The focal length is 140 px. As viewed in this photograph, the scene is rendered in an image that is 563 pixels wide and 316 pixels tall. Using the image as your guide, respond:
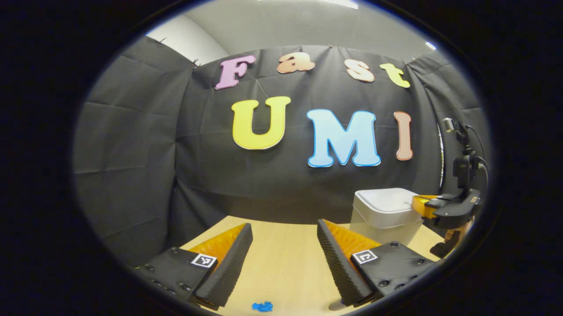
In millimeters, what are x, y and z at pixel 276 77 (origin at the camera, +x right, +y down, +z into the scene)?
(-28, -600, 751)

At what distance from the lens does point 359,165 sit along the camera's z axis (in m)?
0.646

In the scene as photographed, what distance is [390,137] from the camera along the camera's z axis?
622 millimetres

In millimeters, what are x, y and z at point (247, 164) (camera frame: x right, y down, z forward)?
(-173, 23, 726)

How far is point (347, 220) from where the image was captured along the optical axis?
2.159ft

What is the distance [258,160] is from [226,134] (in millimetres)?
262

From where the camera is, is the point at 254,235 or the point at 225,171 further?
the point at 225,171

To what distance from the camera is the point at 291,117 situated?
28.00 inches

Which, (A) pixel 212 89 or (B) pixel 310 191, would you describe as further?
(A) pixel 212 89

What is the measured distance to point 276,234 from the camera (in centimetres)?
57.9

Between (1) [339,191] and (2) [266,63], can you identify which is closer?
(1) [339,191]

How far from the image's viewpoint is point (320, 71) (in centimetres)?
71.3

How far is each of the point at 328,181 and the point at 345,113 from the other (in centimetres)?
43.4

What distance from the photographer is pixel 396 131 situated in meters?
0.618

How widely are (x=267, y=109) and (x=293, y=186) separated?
0.492 m

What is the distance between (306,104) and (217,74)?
0.739 metres

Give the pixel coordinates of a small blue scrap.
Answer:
(263, 306)

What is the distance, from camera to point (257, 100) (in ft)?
2.454
